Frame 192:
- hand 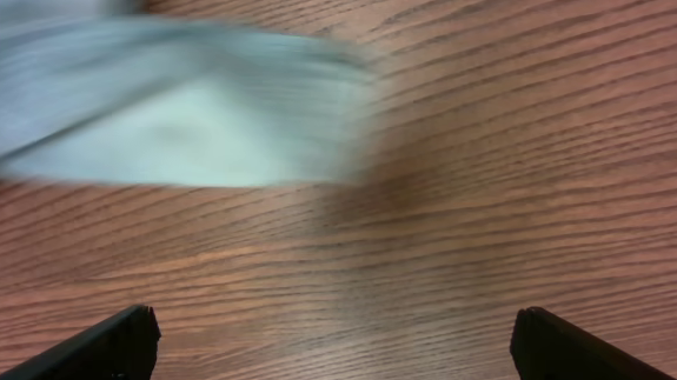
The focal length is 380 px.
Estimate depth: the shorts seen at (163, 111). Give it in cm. 24.2
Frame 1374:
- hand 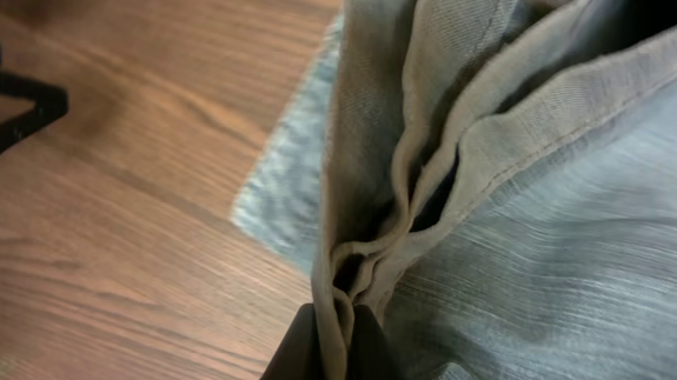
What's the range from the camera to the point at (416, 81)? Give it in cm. 20.1
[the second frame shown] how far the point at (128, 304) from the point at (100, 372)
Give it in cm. 7.9
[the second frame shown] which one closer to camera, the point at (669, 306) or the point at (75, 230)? point at (669, 306)
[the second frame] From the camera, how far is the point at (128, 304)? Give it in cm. 29.9
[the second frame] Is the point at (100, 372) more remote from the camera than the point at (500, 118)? yes
